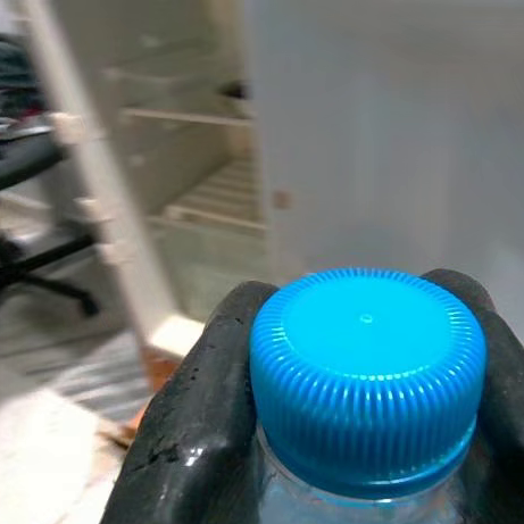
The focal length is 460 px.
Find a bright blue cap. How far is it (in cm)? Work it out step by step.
Position in the image: (368, 357)
Edge pixels: (252, 378), (481, 388)
Apparent span = √((481 - 252)² + (388 - 378)²) = 229 px
Physical span ≈ 3.1 cm
Depth = focal length · physical span / apparent span = 460 · 3.1 / 229 = 6.2 cm
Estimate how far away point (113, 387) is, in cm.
107.8
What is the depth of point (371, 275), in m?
0.077
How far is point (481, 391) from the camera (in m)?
0.062
